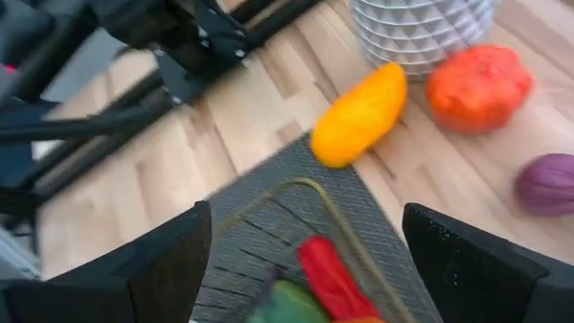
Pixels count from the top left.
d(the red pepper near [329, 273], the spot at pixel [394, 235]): 7.5 centimeters
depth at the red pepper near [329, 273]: 25.8 centimeters
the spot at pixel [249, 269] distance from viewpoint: 32.7 centimeters
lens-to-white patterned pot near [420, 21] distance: 24.0 centimeters
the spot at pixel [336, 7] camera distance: 40.3 centimeters
